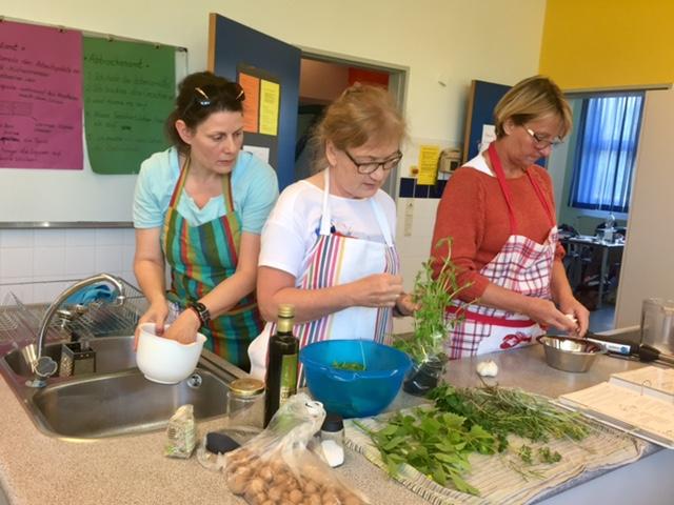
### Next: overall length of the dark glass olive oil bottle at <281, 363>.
~0.27 meters

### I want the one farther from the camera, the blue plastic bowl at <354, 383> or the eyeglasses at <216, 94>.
The eyeglasses

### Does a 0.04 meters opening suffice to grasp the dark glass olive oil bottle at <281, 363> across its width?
Nope

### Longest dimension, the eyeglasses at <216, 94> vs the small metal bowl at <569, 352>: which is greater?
The small metal bowl

